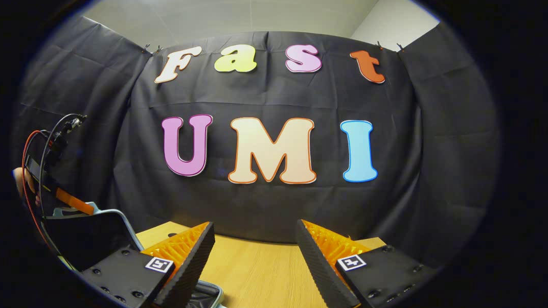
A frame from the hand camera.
Relative to the camera, is the point at column 144, row 160 nearer than the point at column 183, row 48? Return JSON.

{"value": true}

Estimate how far from the lens the point at column 185, row 239 is. Give it in centimetres. Roughly is fine. Return JSON.

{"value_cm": 10}

Need the closer of the point at column 291, row 271 and the point at column 130, row 163 to the camera. Return JSON.

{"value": "point at column 291, row 271"}

Is the point at column 238, row 133 out past 30 cm from the camera? Return JSON.

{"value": true}

So how far away from us is the point at column 339, row 132 in this picture (centimetres)? Roughly is fine. Return JSON.

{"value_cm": 74}

Estimate, in the real 3D scene, the distance from the point at column 183, row 48 to the point at column 291, row 271. Give it in centimetres. Roughly is fine. Return JSON.

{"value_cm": 158}

